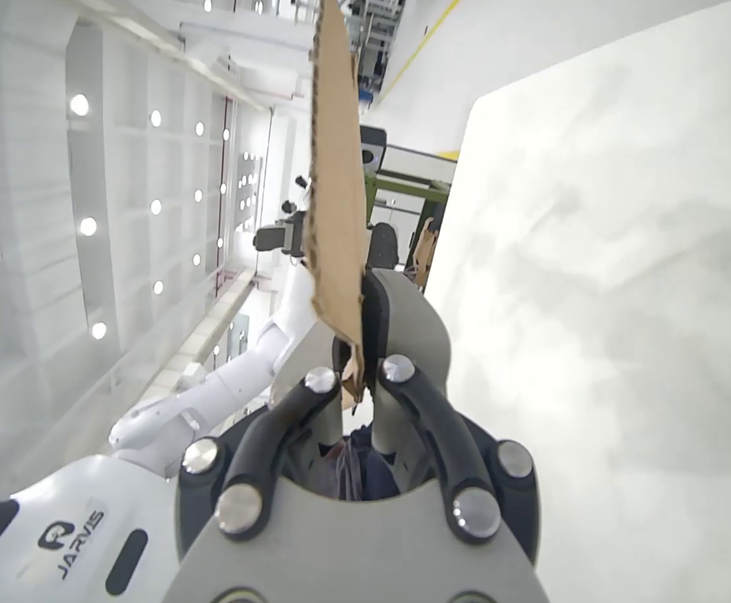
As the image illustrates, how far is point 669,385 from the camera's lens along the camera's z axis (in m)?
0.223

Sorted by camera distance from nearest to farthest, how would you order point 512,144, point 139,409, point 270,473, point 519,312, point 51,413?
point 270,473 < point 519,312 < point 512,144 < point 139,409 < point 51,413

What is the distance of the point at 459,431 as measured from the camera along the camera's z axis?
73 millimetres

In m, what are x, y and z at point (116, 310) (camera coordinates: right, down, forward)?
(-3.983, 0.140, 4.831)

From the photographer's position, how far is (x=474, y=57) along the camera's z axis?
6.172 ft

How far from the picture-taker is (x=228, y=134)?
255.97 inches

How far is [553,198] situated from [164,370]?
687.7cm

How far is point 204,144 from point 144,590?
7.732 metres

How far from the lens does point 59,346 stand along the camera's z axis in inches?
157.01

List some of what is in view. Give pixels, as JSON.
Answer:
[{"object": "carton", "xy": [336, 175]}]

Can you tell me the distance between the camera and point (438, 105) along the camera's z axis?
2409 mm

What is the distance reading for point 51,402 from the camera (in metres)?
3.903

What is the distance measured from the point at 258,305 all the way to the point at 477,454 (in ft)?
23.393

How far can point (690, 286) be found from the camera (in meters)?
0.214

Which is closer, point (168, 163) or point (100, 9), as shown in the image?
point (100, 9)

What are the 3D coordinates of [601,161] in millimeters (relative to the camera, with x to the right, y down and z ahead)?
(245, -146, 304)

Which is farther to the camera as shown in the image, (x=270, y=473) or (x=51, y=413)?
(x=51, y=413)

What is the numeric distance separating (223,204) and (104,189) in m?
2.854
